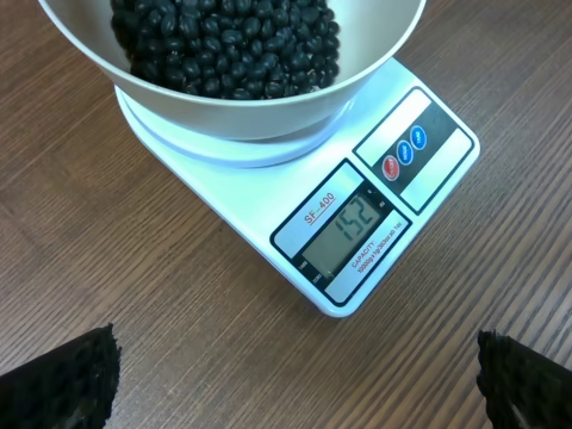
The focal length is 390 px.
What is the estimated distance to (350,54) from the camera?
219mm

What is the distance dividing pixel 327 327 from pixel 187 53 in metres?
0.168

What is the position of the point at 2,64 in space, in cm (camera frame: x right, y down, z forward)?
(-17.8, -9.4, 25.2)

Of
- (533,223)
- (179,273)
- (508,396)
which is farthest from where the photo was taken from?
(533,223)

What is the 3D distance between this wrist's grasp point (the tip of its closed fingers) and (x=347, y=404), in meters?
0.142

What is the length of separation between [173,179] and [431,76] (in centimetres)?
19.6

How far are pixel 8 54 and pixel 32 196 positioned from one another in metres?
0.099

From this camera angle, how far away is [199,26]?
0.203 metres

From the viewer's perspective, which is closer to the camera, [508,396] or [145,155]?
[508,396]

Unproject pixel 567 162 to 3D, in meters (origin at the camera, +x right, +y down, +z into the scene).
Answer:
(0.204, -0.038, 0.267)

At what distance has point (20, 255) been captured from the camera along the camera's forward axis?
0.728 feet

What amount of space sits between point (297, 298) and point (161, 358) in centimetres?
8.1

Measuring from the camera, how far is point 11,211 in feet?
0.748

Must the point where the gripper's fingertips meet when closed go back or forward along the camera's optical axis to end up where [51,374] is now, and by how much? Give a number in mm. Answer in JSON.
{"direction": "back", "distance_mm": 21}

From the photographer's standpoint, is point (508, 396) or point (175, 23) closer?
point (508, 396)

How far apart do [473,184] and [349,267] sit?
11.2 cm

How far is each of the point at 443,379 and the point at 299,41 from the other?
8.28 inches

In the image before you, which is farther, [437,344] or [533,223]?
[533,223]

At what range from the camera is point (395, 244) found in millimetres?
223

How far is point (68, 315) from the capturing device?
8.48 inches

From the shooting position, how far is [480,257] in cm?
24.2

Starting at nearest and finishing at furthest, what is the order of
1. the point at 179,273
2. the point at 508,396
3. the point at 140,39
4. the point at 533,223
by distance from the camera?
1. the point at 508,396
2. the point at 140,39
3. the point at 179,273
4. the point at 533,223

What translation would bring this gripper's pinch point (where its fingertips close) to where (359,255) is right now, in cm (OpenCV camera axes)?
(3.7, -1.1, 12.3)

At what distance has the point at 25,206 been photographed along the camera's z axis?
0.229 metres

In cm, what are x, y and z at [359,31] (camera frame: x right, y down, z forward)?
(4.2, -10.5, 21.9)

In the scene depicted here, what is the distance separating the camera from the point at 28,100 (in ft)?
0.811

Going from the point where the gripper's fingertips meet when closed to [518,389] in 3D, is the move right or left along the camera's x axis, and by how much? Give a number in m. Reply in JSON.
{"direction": "right", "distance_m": 0.045}
